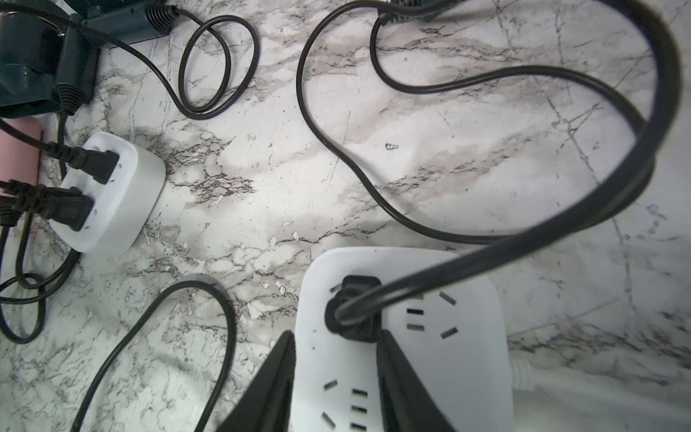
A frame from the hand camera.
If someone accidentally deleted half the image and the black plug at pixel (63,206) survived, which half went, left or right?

right

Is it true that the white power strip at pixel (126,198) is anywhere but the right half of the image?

yes

